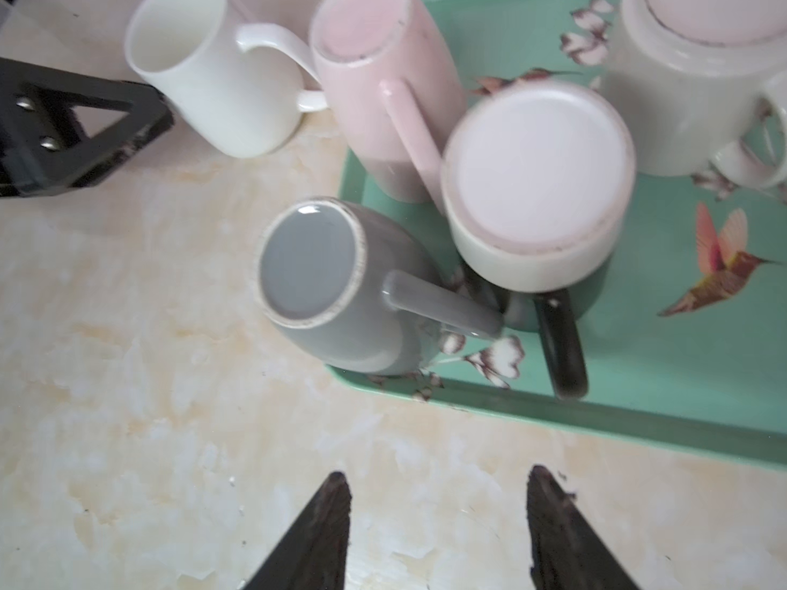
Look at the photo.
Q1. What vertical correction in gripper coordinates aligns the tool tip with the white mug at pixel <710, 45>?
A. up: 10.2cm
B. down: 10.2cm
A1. A

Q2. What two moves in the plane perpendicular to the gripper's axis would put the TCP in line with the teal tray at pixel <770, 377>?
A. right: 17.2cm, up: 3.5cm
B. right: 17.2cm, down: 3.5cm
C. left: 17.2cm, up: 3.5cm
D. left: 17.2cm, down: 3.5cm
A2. B

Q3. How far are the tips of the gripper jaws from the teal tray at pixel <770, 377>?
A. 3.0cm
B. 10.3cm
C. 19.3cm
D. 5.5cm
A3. C

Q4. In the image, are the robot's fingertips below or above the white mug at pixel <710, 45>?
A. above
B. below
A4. B

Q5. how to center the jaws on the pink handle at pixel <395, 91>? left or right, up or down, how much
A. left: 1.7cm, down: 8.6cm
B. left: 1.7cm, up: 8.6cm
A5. B

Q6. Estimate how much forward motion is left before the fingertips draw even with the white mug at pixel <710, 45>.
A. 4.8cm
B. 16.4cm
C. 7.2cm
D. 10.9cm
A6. D

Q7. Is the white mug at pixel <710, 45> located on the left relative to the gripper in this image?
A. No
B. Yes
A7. A

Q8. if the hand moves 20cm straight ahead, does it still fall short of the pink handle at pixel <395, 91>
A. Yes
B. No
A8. B

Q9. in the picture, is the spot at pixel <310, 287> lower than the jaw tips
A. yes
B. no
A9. B

